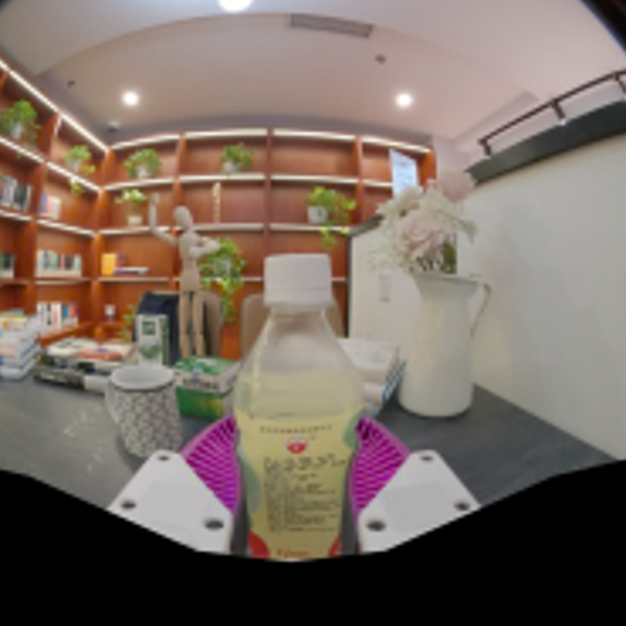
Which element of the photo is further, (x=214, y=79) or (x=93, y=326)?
(x=93, y=326)

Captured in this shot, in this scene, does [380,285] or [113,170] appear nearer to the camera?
[380,285]

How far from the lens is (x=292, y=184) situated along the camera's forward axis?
2.462 metres

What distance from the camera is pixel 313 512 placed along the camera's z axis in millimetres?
117

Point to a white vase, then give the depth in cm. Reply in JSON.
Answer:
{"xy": [438, 340], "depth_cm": 40.3}

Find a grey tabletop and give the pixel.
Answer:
(539, 431)

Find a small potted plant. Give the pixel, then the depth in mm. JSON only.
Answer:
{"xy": [221, 265], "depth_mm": 2324}

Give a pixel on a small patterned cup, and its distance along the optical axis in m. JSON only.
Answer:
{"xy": [143, 411], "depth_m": 0.263}

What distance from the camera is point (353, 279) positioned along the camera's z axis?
1445 millimetres

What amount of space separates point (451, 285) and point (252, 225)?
2.156m

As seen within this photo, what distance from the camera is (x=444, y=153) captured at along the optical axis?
244.5 cm

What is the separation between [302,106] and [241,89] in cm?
56.9

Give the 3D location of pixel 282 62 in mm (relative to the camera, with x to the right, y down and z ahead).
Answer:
(-183, -1780, 1530)

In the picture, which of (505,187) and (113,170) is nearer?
(505,187)

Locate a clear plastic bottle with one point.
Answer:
(296, 424)

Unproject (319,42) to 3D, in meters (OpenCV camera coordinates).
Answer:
(0.088, -1.785, 1.325)

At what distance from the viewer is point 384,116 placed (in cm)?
223.1

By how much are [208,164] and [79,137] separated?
1361 millimetres

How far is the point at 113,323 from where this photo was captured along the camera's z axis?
2.310 m

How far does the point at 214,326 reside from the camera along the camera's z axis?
1.207 metres

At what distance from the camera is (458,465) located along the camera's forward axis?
0.881ft

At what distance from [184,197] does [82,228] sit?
3.253 ft
